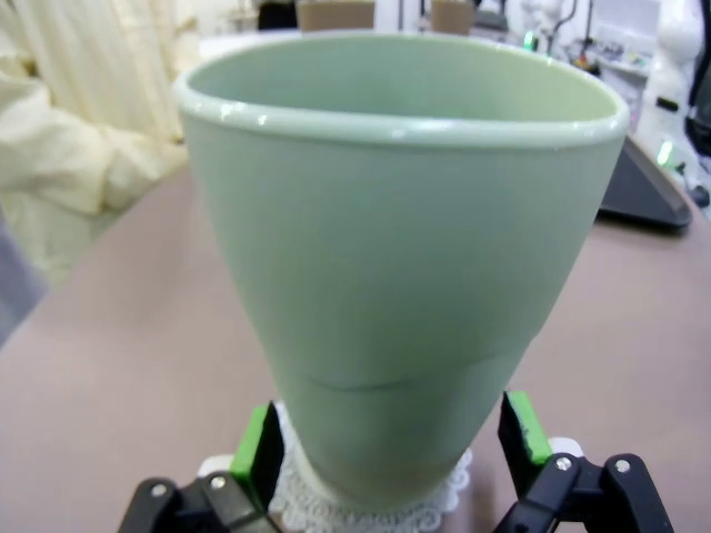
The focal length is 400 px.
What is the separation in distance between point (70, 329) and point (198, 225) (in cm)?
13.4

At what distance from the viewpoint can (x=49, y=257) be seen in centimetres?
50.8

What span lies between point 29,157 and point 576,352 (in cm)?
55.4

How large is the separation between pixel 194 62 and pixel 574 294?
68.3 cm

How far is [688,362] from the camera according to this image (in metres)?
0.195

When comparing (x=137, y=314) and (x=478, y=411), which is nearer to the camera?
(x=478, y=411)

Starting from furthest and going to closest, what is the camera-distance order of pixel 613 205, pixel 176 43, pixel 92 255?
1. pixel 176 43
2. pixel 613 205
3. pixel 92 255

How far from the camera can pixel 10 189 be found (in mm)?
362

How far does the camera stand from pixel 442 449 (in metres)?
0.111

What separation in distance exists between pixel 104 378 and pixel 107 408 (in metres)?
0.022

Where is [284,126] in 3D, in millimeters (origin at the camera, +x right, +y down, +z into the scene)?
(-10, -20, 52)

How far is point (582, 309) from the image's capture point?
9.28 inches

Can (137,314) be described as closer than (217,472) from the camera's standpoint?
No

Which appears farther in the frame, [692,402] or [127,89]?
[127,89]

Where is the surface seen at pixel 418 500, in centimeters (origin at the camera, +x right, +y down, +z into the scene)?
(2.5, 9.0, 14.2)

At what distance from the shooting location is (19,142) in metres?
0.325

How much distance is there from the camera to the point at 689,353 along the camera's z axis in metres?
0.200

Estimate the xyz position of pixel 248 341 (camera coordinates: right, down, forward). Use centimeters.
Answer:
(-6.1, 3.8, 22.2)

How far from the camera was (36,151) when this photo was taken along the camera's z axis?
1.142 ft

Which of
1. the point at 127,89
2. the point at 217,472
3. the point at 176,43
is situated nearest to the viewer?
the point at 217,472

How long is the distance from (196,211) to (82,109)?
0.287 meters

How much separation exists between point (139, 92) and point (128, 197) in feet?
0.506

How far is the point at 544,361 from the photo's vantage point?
207 millimetres
